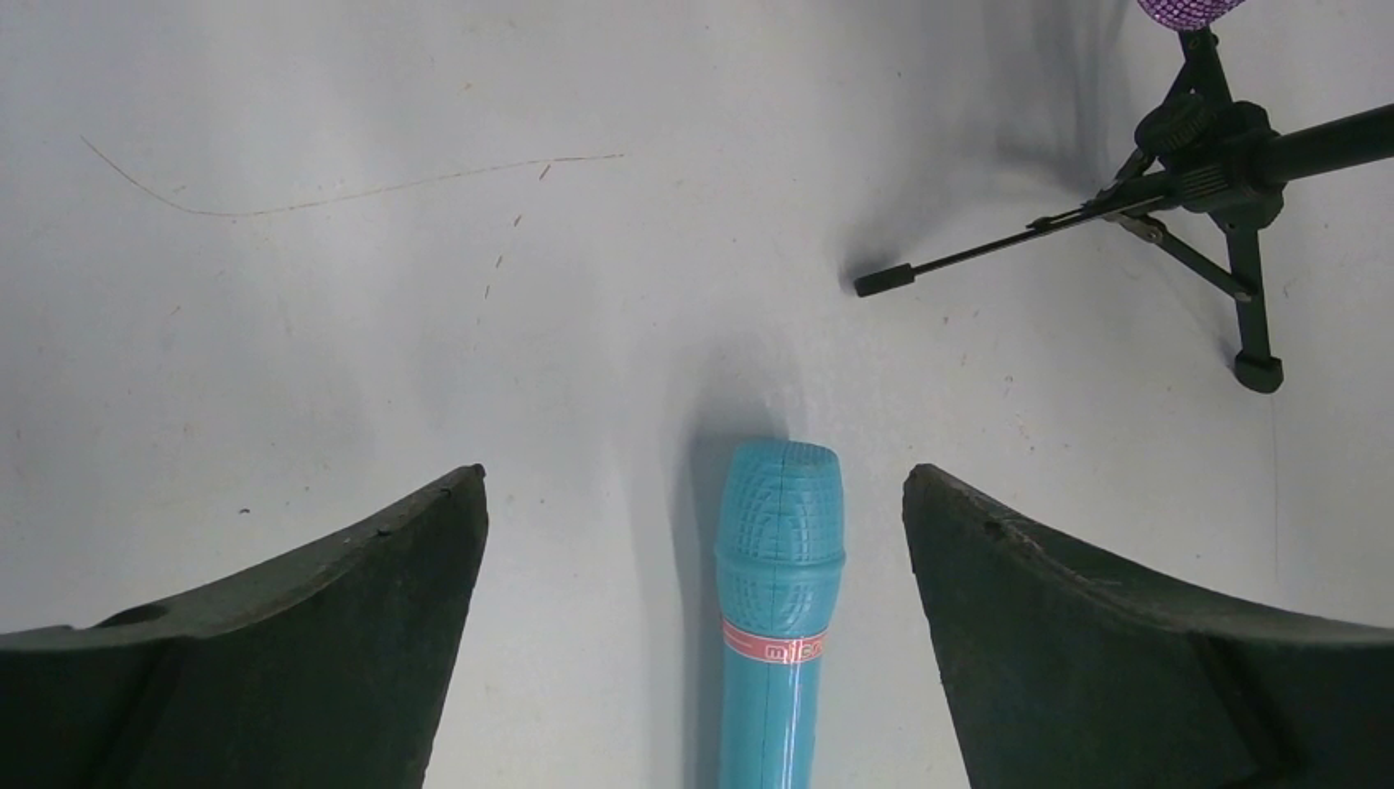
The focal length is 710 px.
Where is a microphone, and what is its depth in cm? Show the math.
Position in the image: (781, 558)
Opposite edges: (724, 614), (830, 614)
Size in the image = 830 - 724 = 106 px
Physical size: about 3.6 cm
Distance from the camera = focal length * physical size / size in the image = 710 * 3.6 / 106 = 24.1 cm
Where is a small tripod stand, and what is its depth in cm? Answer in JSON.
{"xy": [1232, 163], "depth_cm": 22.3}
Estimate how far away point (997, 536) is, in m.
0.103
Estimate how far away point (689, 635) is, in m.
0.267
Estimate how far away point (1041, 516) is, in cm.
29.7
